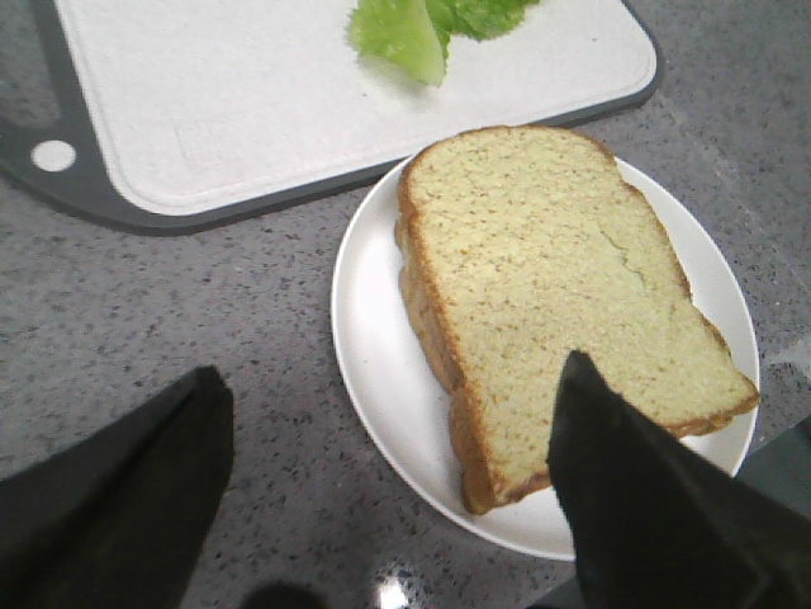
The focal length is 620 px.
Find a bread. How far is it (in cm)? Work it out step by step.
Location: (539, 259)
Edges: (420, 341), (673, 251)
Size in pixels = √((673 - 420)² + (341 - 251)²) = 269 px
True size ≈ 10.9 cm
Depth = focal length × true size / size in pixels = 620 × 10.9 / 269 = 25.1 cm
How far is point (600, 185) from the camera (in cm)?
25.8
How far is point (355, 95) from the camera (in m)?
0.307
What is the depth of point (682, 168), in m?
0.337
